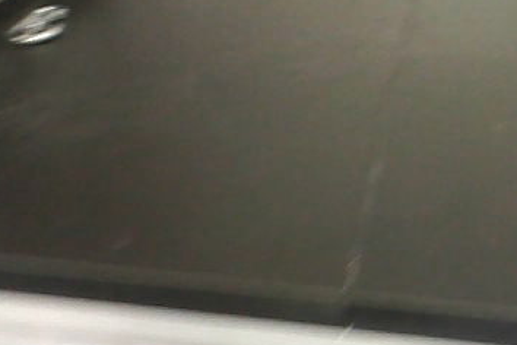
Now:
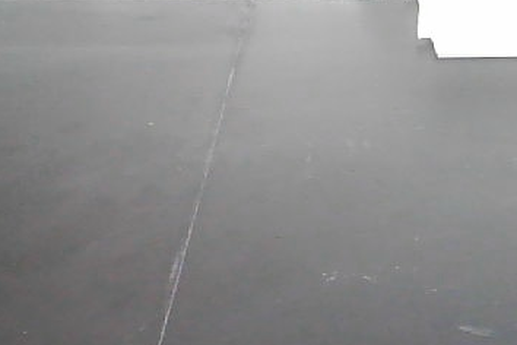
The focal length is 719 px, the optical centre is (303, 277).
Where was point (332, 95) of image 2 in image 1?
[495, 21]
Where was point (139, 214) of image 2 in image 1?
[354, 85]
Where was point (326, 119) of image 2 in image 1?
[492, 36]
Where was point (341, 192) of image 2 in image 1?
[506, 80]
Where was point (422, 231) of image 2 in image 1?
out of view
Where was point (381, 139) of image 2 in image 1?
out of view
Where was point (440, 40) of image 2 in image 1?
out of view
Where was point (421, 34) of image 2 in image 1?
out of view
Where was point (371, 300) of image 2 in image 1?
out of view
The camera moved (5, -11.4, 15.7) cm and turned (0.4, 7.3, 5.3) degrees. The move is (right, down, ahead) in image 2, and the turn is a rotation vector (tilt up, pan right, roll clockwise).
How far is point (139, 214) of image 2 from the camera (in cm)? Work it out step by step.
Match in image 1: (354, 85)
Lens distortion: small
With the camera's turn undone = (354, 85) rotated by (-0.4, -7.3, -5.3) degrees = (245, 91)
Parallax in y = 91 - 214 = -123 px
Pixels from centre = 91 - 277 = -186 px
Depth = (focal length × move down - pixels from centre × move ahead) / parallax = (719 × (-11.4) - (-186) × 15.7) / (-123) = (-8196.6 - (-2920.2)) / (-123) = -5276.4 / (-123) = 42.9 cm
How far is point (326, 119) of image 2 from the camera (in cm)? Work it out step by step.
Match in image 1: (492, 36)
Lens distortion: small
With the camera's turn undone = (492, 36) rotated by (-0.4, -7.3, -5.3) degrees = (375, 35)
Parallax in y = 35 - 119 = -84 px
Pixels from centre = 35 - 277 = -242 px
Depth = (focal length × move down - pixels from centre × move ahead) / parallax = (719 × (-11.4) - (-242) × 15.7) / (-84) = (-8196.6 - (-3799.4)) / (-84) = -4397.2 / (-84) = 52.3 cm
